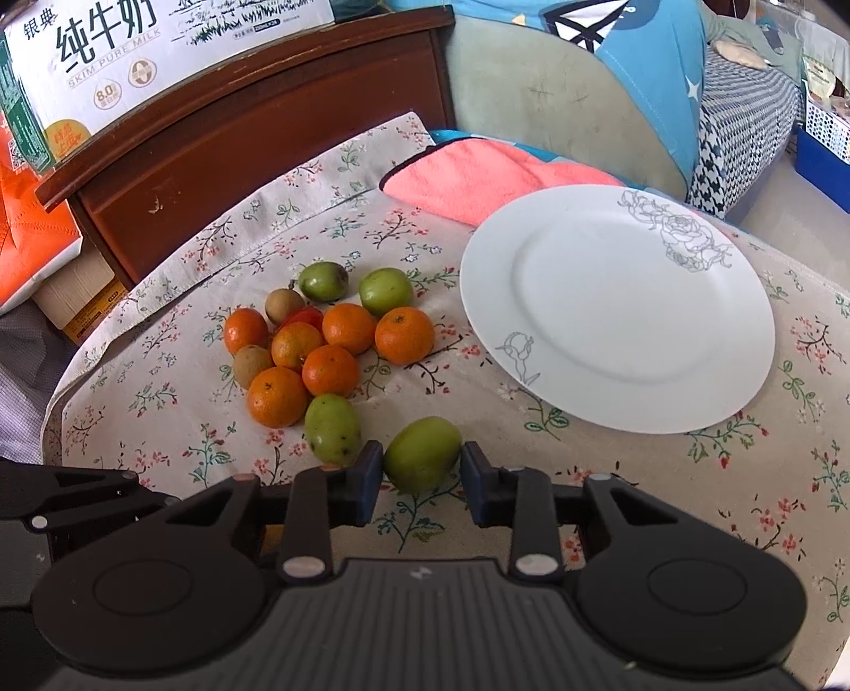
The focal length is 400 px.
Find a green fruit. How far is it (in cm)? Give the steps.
Position in the image: (422, 453)
Edge pixels: (399, 490), (446, 419)
Apparent span = sqrt((446 - 399)**2 + (490 - 419)**2) = 85 px
Actual span ~ 3.2 cm
Distance = focal length * actual span / apparent span = 400 * 3.2 / 85 = 15.1 cm
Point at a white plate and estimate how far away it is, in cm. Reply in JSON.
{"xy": [616, 371], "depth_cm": 18.6}
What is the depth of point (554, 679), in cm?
3.4
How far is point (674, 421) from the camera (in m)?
0.155
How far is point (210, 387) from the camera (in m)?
0.243
